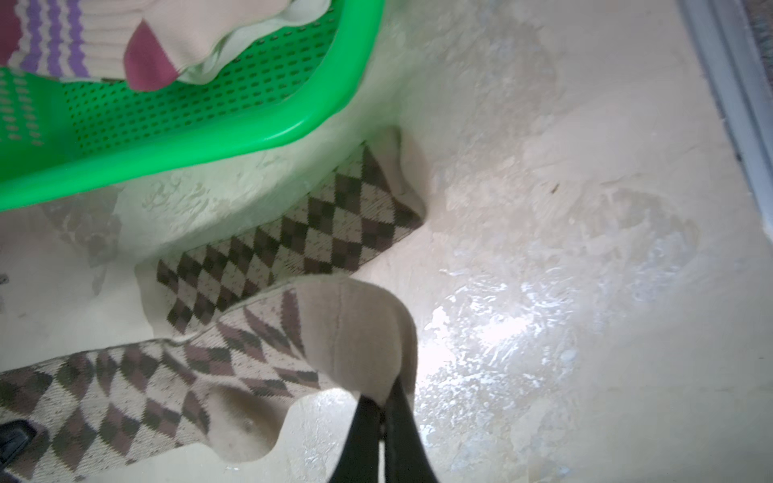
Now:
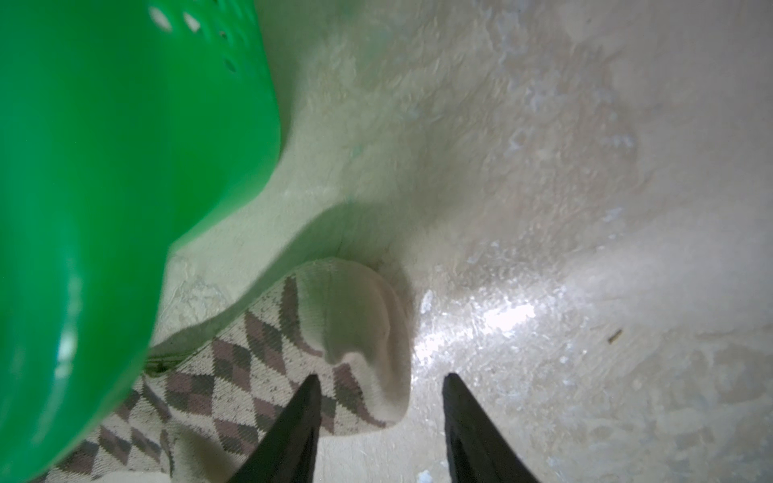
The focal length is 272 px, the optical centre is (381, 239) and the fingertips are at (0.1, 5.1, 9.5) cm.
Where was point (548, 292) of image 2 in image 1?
[514, 163]
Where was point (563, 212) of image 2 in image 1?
[520, 113]
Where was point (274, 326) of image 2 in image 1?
[357, 177]
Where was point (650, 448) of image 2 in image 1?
[584, 268]
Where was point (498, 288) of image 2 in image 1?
[485, 163]
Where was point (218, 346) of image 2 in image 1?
[312, 204]
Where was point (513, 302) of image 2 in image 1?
[494, 171]
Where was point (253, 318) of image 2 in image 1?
[341, 176]
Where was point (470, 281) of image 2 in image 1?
[468, 160]
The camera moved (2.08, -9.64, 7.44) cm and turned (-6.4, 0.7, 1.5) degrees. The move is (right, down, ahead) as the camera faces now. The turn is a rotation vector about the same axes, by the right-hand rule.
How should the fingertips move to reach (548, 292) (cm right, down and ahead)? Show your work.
Same point in image 1: (514, 163)
Lens distortion: small
Corrected for the turn = (514, 163) rotated by (6.4, -0.7, -1.5) degrees = (513, 126)
Shift in y = 126 - 292 = -166 px
Pixels from centre = 126 - 239 = -113 px
Depth = (focal length * move down - pixels from centre * move ahead) / shift = (272 * (-9.64) - (-113) * 7.44) / (-166) = (-2622.08 - (-840.72)) / (-166) = -1781.36 / (-166) = 10.7 cm
Right of the camera ~ 6.6 cm
Down from the camera ~ 1.9 cm
From the fingertips = (right, down, depth) - fingertips = (6.6, 1.9, 10.7) - (0.1, 5.1, 9.5) = (6.5, -3.2, 1.2) cm
Would closing now pinch that exact spot? no
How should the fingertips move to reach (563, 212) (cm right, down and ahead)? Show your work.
Same point in image 1: (520, 113)
Lens distortion: small, but non-square pixels can throw off triangulation
Depth ~ 10.7 cm
Right of the camera = (x - centre x) * depth / focal length = (563 - 381) * 10.7 / 272 = 7.2 cm
Down from the camera = (y - centre y) * depth / focal length = (212 - 239) * 10.7 / 272 = -1.1 cm
From the fingertips = (right, down, depth) - fingertips = (7.2, -1.1, 10.7) - (0.1, 5.1, 9.5) = (7.1, -6.2, 1.2) cm
Would closing now pinch that exact spot? no
